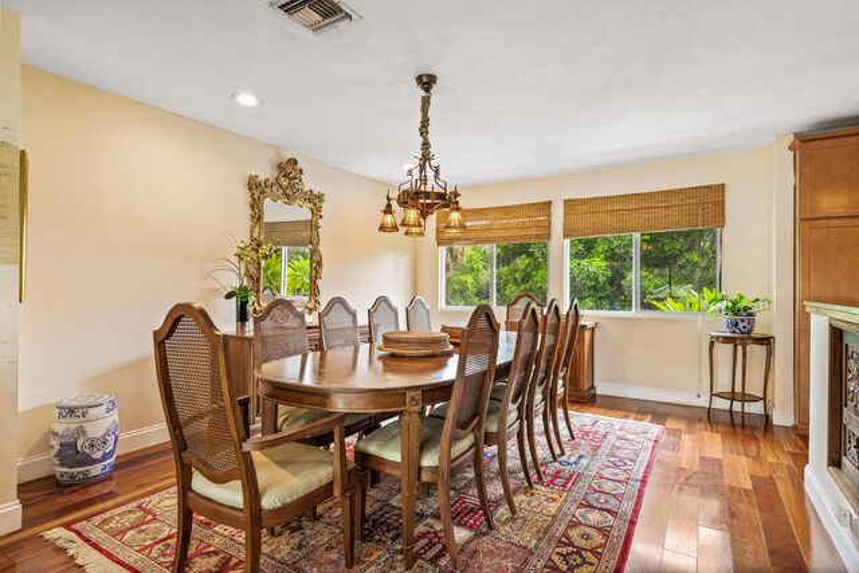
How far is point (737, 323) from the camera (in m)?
3.84
